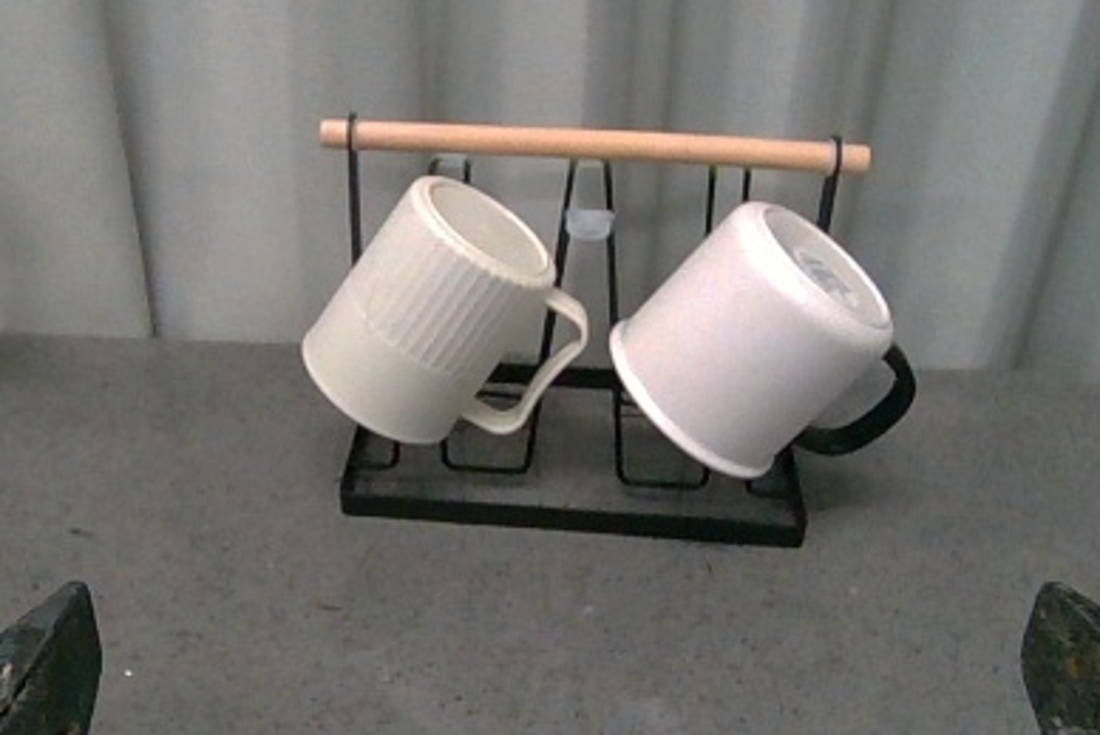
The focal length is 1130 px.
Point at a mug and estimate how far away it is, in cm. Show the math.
Position in the image: (403, 347)
Endpoints: (380, 432), (525, 225)
Size in the image = √((525 - 380)² + (432 - 225)²) = 253 px
Physical size ≈ 11.4 cm
Distance = focal length × physical size / size in the image = 1130 × 11.4 / 253 = 50.9 cm
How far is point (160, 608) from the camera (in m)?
0.499
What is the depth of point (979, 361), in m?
0.684
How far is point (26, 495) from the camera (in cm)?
57.0
